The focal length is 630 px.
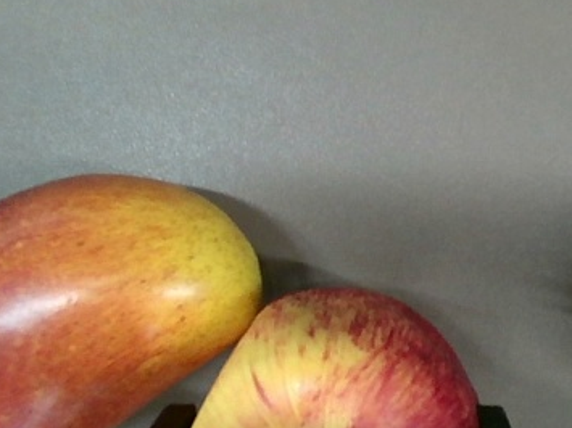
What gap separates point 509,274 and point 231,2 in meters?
0.116

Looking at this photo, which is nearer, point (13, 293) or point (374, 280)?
point (13, 293)

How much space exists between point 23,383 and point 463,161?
0.127m

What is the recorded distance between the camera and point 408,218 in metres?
0.184

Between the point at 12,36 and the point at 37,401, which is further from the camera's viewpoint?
the point at 12,36

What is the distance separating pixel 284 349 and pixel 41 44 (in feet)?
0.411

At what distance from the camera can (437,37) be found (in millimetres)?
181

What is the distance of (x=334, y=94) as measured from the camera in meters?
0.186

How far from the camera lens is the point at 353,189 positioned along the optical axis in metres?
0.186

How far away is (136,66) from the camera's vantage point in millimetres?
194

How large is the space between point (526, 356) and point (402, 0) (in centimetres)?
11.3

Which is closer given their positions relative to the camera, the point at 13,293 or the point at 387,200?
the point at 13,293

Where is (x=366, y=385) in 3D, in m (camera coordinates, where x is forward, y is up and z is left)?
(0.126, -0.035, -0.017)

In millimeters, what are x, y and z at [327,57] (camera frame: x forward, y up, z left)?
(186, 47, -13)

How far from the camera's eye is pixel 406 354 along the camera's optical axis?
0.432ft

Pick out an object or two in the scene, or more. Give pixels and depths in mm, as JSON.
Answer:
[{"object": "mango", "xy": [31, 325], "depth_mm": 145}, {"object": "apple", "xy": [337, 406], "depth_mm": 125}]

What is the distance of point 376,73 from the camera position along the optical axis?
0.604ft

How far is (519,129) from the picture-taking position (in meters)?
0.179
